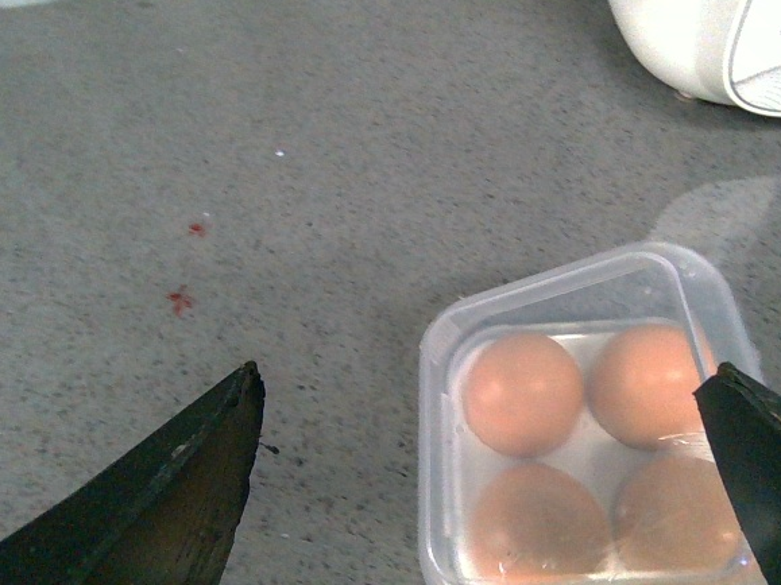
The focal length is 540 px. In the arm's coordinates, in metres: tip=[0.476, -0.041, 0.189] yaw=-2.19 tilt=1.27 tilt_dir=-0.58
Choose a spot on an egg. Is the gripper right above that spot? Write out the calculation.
Egg: pixel (522, 396)
Spot straight below the gripper: (488, 514)
Offset right in the image ≈ 0.013 m
Offset up in the image ≈ 0.034 m
Image right, in the arm's axes = (cos(yaw), sin(yaw)) = (cos(-2.19), sin(-2.19)) = (-0.580, -0.814)
Image up, in the arm's axes = (-sin(yaw), cos(yaw)) = (0.814, -0.580)
Move = offset right × image right + offset up × image up = 0.013 × (-0.580, -0.814) + 0.034 × (0.814, -0.580) = (0.020, -0.030) m
New position = tip + move = (0.476, -0.041) + (0.020, -0.030) = (0.496, -0.071) m
Distance to move = √(0.020² + (-0.030)²) = 0.036 m
Lined up (within 0.02 m)? 0.036 ≥ 0.02, so no
